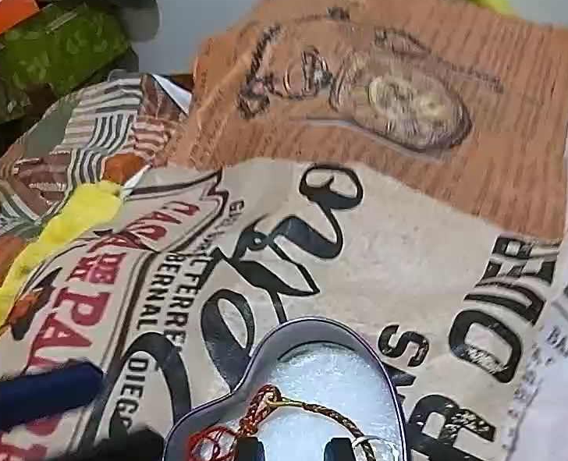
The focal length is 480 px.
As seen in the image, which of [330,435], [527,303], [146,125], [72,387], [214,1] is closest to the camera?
[72,387]

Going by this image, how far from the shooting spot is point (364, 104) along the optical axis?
41.9 centimetres

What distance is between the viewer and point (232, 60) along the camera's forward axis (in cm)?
48.2

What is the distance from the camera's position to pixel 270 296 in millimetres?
243

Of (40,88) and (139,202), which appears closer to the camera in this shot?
(139,202)

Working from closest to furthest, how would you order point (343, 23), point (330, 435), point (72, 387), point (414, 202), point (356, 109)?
point (72, 387) < point (330, 435) < point (414, 202) < point (356, 109) < point (343, 23)

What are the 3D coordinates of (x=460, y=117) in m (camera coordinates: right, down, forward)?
(0.159, -0.110, 0.417)

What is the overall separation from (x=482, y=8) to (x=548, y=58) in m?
0.103

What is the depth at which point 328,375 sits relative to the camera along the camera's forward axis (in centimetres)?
19.2

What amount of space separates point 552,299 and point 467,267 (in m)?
0.054

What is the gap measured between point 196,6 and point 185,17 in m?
0.064

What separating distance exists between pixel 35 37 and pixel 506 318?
1.482 meters

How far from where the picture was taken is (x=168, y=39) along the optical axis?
1.570m

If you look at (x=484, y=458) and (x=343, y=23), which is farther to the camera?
(x=343, y=23)

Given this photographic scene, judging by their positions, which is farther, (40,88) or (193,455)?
(40,88)

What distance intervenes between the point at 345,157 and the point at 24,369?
0.251 metres

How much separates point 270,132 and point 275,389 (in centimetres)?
24.2

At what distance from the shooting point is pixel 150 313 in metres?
0.253

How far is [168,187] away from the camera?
42.9 cm

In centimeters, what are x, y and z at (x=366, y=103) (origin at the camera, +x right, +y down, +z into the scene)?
(7.2, -11.6, 42.0)

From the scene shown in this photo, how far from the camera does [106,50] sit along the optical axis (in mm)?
1505

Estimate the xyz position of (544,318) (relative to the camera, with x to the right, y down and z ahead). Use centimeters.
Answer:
(13.3, 3.9, 21.8)

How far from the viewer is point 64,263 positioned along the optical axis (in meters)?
0.304
